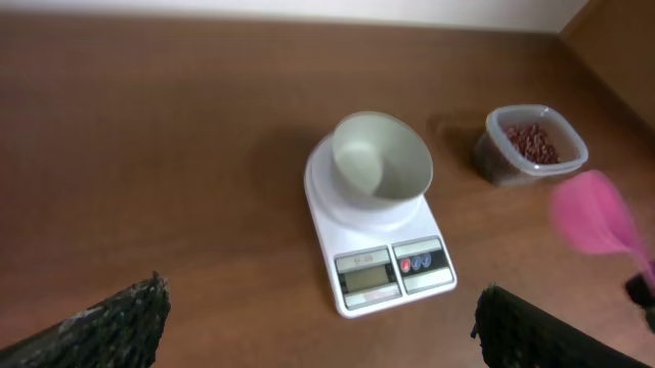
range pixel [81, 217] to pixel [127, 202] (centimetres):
4.2
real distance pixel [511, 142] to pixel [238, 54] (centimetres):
44.5
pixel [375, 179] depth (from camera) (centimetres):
40.4
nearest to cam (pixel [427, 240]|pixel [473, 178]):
pixel [427, 240]
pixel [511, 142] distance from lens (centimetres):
51.1
